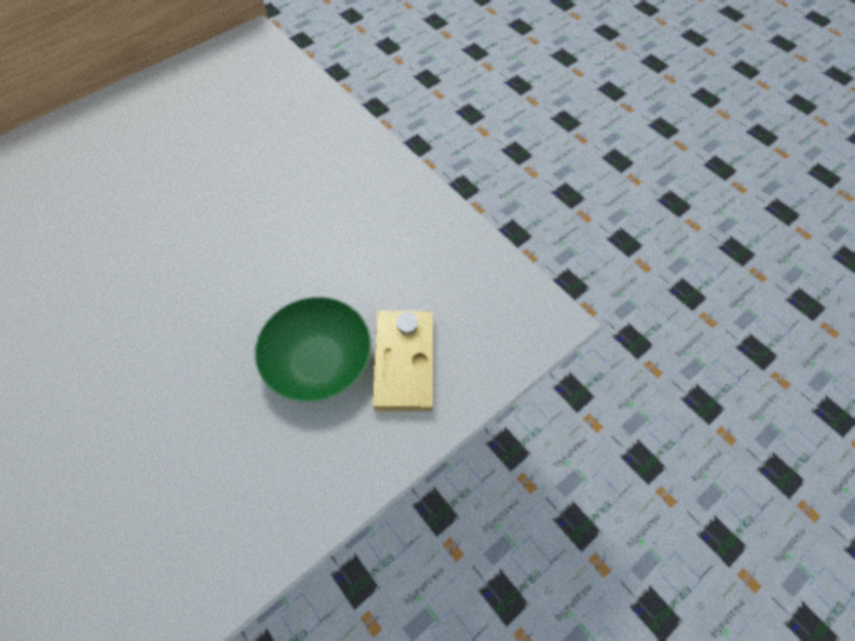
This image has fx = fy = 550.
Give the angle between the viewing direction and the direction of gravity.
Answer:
Around 28 degrees.
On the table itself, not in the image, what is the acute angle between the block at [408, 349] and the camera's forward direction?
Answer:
Around 0 degrees.
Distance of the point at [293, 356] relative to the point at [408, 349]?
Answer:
Around 0.19 meters.
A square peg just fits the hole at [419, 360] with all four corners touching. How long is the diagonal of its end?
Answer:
Around 0.03 meters.
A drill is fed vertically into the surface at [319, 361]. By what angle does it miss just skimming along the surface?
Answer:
Around 90 degrees.
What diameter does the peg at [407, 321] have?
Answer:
Around 0.03 meters.
